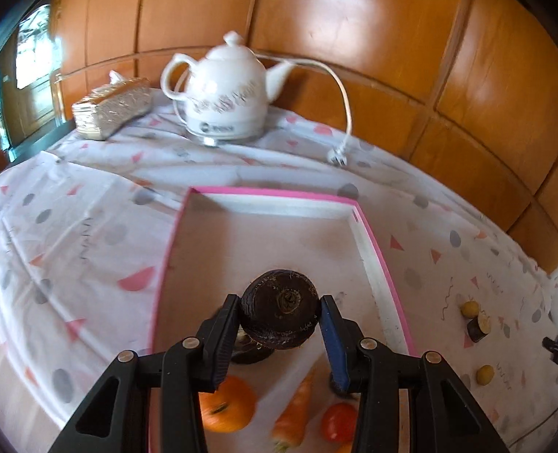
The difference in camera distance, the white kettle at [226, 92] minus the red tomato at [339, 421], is 189mm.
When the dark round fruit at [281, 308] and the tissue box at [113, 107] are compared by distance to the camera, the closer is the dark round fruit.
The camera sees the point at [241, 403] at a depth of 93mm.
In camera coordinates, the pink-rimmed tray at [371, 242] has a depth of 213mm.
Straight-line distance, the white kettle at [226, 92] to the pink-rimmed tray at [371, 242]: 287mm.
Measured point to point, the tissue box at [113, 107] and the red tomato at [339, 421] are 578mm apart.
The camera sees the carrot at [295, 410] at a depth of 107mm.
